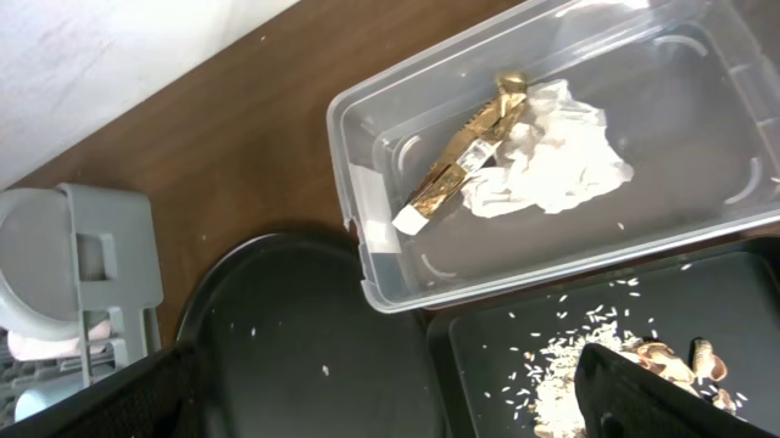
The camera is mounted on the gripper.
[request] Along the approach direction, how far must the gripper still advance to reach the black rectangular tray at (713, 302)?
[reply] around 17.3 cm
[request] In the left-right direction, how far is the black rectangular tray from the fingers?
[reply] right 24.6 cm
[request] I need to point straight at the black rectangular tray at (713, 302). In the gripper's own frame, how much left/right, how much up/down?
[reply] right 24.6 cm; down 11.0 cm
